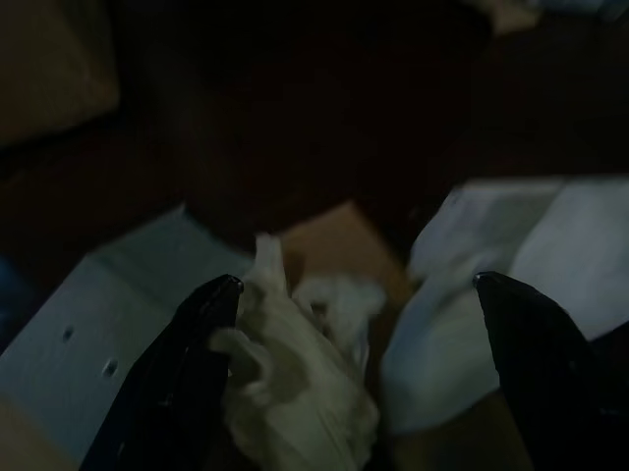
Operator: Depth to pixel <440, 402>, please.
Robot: 10.3 cm.
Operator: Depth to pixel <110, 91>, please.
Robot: 20.5 cm.
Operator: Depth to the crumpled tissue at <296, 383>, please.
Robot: 9.3 cm.
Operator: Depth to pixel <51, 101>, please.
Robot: 18.9 cm.
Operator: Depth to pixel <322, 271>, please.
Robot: 14.1 cm.
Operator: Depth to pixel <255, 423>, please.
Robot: 8.9 cm.
